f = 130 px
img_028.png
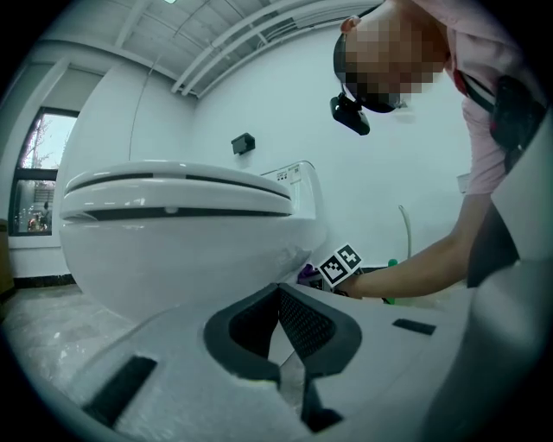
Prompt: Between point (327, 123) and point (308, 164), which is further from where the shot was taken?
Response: Point (327, 123).

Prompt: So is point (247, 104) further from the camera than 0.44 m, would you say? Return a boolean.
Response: True

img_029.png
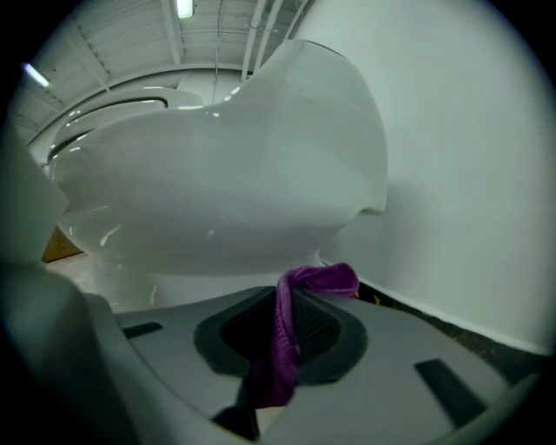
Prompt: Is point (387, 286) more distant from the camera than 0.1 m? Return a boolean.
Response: True

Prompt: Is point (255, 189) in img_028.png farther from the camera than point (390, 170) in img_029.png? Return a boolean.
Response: False

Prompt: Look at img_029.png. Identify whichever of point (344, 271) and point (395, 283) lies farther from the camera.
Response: Point (395, 283).

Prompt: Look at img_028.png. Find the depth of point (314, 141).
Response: 0.753 m.

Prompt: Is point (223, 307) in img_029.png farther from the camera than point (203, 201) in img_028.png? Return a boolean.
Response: False

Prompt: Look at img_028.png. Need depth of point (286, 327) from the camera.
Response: 0.088 m.

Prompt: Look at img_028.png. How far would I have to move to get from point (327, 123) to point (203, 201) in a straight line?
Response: 0.949 m.

